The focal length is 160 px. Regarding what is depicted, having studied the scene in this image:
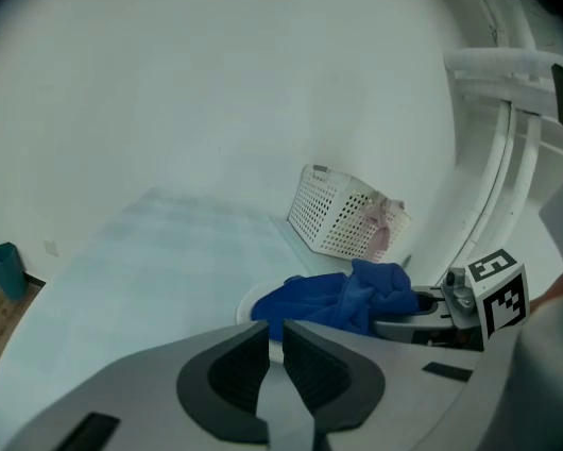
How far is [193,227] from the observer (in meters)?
0.319

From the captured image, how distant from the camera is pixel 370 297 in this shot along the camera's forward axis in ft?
0.547

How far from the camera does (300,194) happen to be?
0.559 meters

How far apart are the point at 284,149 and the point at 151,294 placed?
0.511 metres

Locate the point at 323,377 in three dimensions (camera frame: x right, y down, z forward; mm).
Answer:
(20, 70, 55)

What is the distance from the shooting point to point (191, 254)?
241 millimetres

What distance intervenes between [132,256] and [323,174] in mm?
461

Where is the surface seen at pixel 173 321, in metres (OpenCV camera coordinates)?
(-0.116, 0.102, 0.133)

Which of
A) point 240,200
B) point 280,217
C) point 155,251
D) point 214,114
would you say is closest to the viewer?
point 155,251

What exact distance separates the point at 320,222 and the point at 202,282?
1.054 ft

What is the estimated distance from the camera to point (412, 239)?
3.052 feet

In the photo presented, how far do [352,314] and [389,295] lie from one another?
4.7cm

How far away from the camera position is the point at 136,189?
1.350ft

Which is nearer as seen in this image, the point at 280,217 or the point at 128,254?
the point at 128,254

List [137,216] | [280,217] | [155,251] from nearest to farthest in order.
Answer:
[155,251] < [137,216] < [280,217]

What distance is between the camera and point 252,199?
0.549 metres

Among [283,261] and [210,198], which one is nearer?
[283,261]

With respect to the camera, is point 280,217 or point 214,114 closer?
point 214,114

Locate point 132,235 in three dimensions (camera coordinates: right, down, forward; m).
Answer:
(-0.256, 0.012, 0.214)

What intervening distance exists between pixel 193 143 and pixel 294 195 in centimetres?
37.5

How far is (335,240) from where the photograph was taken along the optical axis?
16.75 inches

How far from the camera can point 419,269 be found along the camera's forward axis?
85.8 cm

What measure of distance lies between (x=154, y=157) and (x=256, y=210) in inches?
14.78
